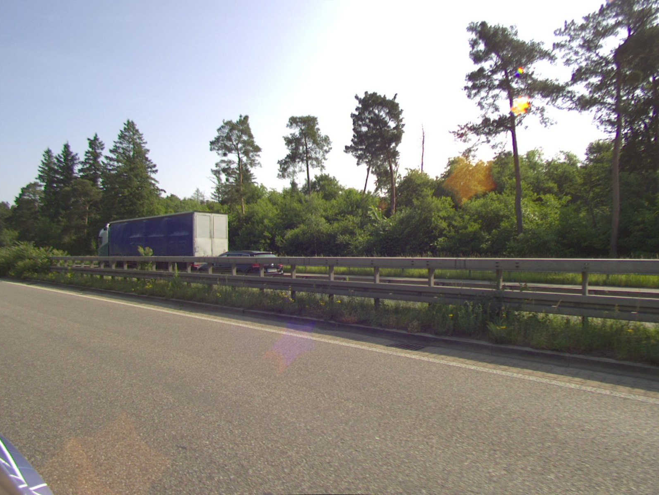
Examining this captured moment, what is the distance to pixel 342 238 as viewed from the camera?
42.9m

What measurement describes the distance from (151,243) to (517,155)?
94.5 feet

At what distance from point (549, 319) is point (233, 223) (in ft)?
70.8

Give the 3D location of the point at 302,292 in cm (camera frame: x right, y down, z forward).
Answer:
(-64, 105, 994)

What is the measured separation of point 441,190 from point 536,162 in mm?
16219

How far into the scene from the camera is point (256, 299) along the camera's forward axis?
10381mm

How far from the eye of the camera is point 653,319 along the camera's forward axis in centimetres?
547

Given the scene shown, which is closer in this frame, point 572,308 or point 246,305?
point 572,308

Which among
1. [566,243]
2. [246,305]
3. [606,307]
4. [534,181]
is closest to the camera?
[606,307]

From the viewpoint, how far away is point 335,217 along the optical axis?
48.2 m

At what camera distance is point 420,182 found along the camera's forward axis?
50.4 metres

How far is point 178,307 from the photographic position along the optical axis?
38.8ft

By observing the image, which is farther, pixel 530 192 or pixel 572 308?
pixel 530 192

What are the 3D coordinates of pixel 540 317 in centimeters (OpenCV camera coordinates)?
(344, 111, 670)

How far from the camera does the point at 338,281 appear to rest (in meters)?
10.2

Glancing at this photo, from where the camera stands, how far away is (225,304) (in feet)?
35.3

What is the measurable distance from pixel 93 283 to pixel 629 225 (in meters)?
32.5

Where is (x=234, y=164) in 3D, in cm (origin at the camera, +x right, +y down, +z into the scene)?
(-1319, -1114, 5711)

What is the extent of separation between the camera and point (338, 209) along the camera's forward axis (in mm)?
49218

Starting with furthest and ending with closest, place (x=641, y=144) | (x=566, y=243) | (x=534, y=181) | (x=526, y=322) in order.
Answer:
(x=534, y=181)
(x=641, y=144)
(x=566, y=243)
(x=526, y=322)

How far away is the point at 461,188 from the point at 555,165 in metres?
15.4

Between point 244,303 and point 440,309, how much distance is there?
4.97 m

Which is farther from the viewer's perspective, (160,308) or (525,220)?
(525,220)
